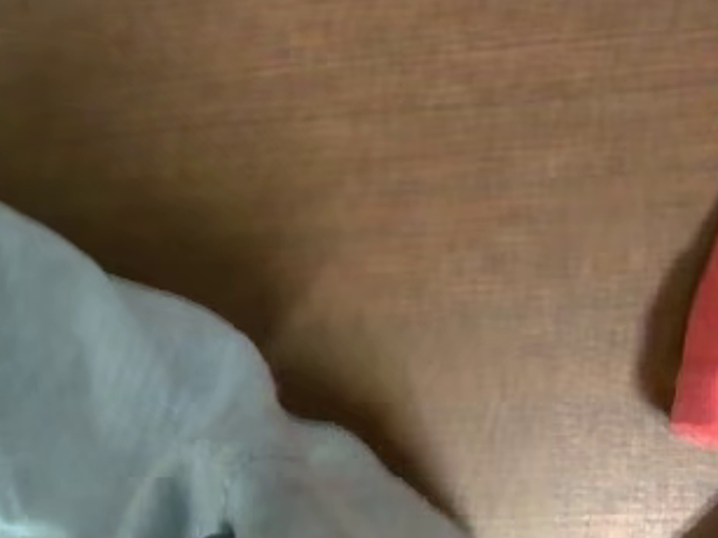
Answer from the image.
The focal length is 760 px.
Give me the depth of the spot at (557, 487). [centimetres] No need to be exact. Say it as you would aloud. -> Eighteen centimetres.
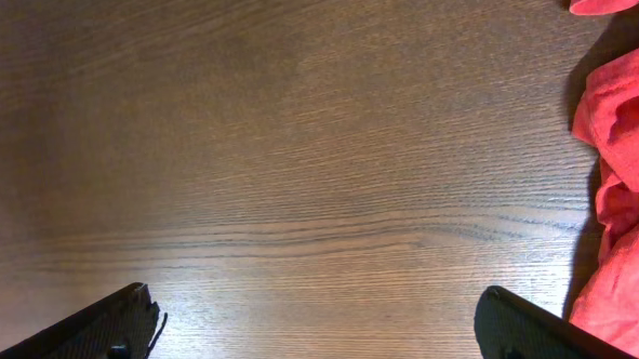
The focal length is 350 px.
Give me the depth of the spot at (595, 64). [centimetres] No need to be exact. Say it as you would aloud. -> Nineteen centimetres.
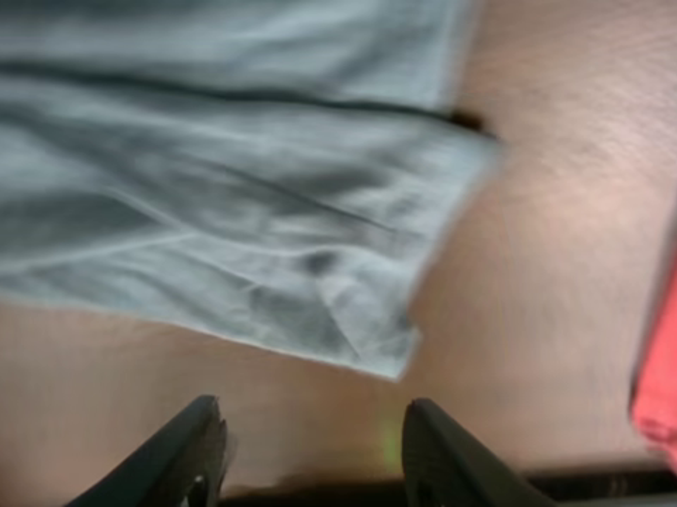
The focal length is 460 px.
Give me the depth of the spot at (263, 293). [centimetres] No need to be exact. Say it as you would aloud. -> Nineteen centimetres.
